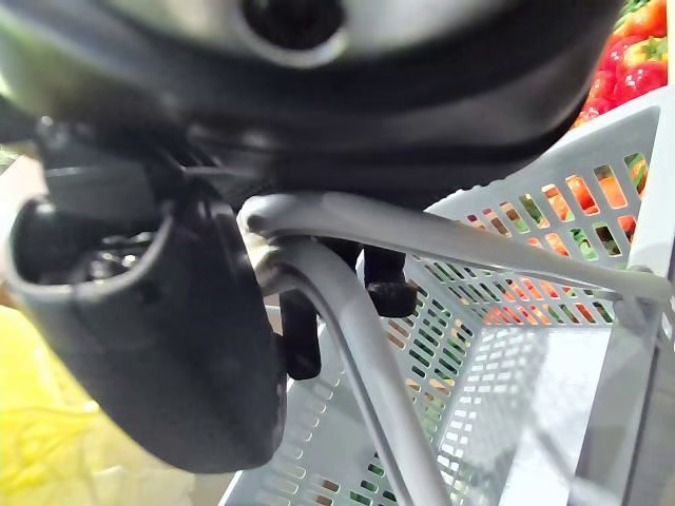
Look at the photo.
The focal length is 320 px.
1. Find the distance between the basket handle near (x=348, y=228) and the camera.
2.7 inches.
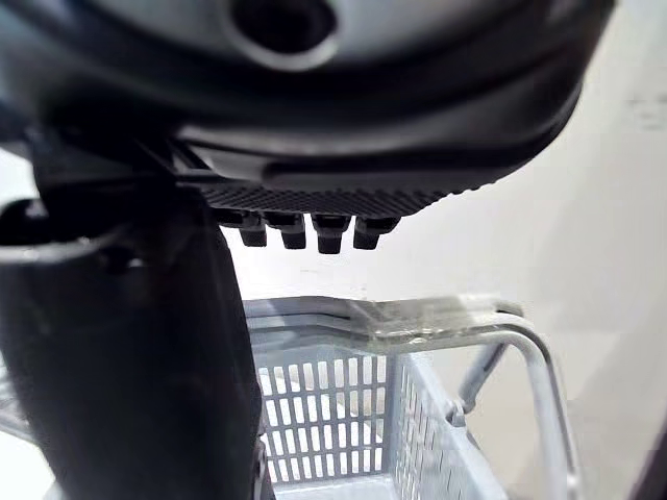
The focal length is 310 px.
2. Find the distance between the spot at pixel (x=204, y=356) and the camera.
2.6 inches.
